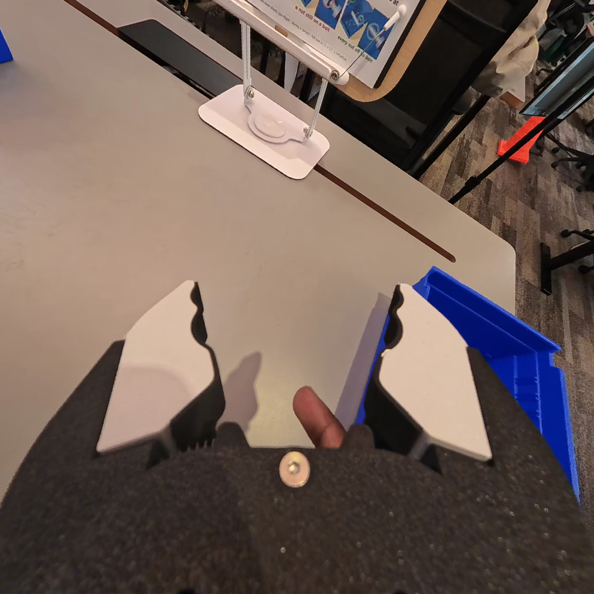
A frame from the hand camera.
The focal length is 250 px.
Q1. If I'm looking through this camera, how far away is the white stand located at (266,128), in cm? No need to be exact.
A1. 47 centimeters.

Q2. Which is closest to the camera between the grey table located at (161,199) and the surface at (581,153)?
A2. The grey table located at (161,199).

Q3. I want to know how far the surface at (246,97) is from the camera. In cm, please. No need to be exact.
A3. 48 centimeters.

Q4. Measure the white stand located at (266,128) to the grey table located at (161,199), straight line. In cm, please. No need to be exact.
A4. 25 centimeters.

